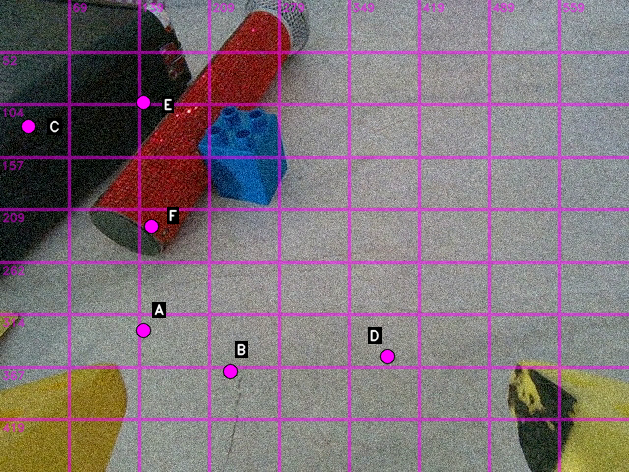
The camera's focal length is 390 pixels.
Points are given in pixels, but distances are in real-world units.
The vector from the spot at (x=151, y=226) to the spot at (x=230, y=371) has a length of 8 centimeters.
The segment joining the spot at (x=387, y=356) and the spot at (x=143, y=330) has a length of 11 centimeters.
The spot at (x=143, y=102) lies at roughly 24 centimeters from the camera.
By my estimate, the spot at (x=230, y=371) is 16 centimeters from the camera.
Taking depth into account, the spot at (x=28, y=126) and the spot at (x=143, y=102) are 7 centimeters apart.
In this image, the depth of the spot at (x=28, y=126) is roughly 19 centimeters.
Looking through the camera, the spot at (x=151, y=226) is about 18 centimeters away.
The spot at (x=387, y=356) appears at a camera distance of 16 centimeters.
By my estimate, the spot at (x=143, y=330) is 18 centimeters from the camera.
